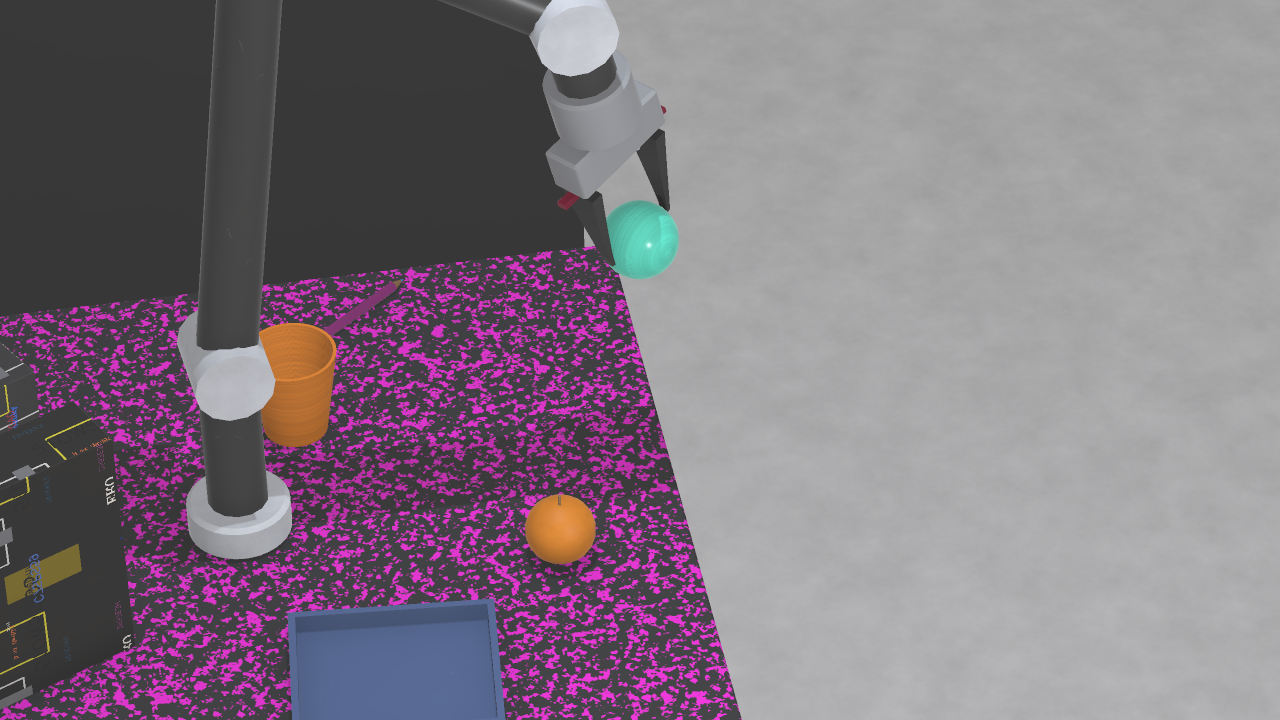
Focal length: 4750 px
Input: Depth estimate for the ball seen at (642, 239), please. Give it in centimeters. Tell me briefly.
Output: Roughly 396 centimetres from the viewpoint.
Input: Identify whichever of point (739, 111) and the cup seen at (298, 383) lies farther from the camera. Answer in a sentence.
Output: Point (739, 111), it's more distant.
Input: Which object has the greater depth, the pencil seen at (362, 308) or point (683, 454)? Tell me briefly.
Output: Point (683, 454), by depth.
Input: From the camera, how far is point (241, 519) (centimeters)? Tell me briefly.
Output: Close to 402 centimetres.
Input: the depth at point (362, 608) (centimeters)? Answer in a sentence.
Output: Point (362, 608) sits about 395 centimetres away.
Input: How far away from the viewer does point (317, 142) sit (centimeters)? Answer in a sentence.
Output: Point (317, 142) sits about 452 centimetres away.
